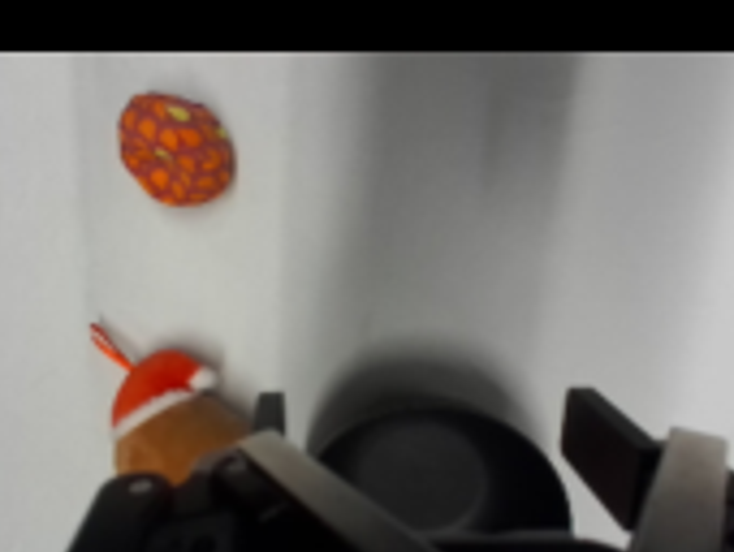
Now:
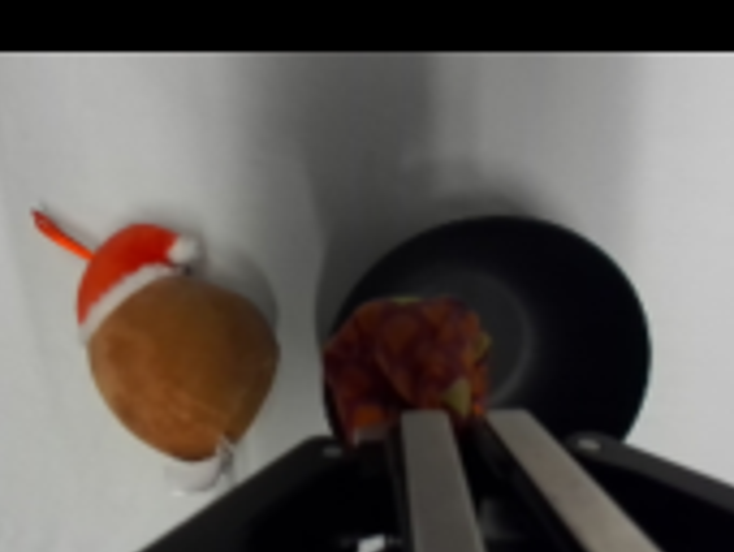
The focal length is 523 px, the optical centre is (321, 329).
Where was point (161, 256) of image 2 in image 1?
[183, 383]
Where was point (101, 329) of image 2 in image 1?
[126, 438]
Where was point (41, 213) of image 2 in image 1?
[97, 326]
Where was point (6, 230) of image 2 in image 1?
[69, 332]
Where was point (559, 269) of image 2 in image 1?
[508, 444]
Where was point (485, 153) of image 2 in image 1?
[464, 331]
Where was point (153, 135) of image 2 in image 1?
[194, 279]
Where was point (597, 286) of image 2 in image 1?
[536, 467]
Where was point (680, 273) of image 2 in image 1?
hidden
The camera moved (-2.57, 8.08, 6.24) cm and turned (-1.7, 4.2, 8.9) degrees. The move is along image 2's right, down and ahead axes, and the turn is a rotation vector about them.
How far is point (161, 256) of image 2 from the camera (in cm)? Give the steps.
Match in image 1: (183, 383)
Lens distortion: small
Without the rotation = (183, 383) rotated by (1.7, -4.2, -8.9) degrees = (151, 392)
Parallax in y = 392 - 256 = 136 px
Pixels from centre = 392 - 329 = 63 px
Depth = (focal length * move down - pixels from centre * move ahead) / parallax = (523 * 8.08 - 63 * 6.24) / 136 = (4225.84 - 393.12) / 136 = 3832.72 / 136 = 28.2 cm
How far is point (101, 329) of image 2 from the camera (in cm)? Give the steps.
Match in image 1: (126, 438)
Lens distortion: small
Without the rotation = (126, 438) rotated by (1.7, -4.2, -8.9) degrees = (101, 457)
Parallax in y = 457 - 329 = 128 px
Pixels from centre = 457 - 329 = 128 px
Depth = (focal length * move down - pixels from centre * move ahead) / parallax = (523 * 8.08 - 128 * 6.24) / 128 = (4225.84 - 798.72) / 128 = 3427.12 / 128 = 26.8 cm
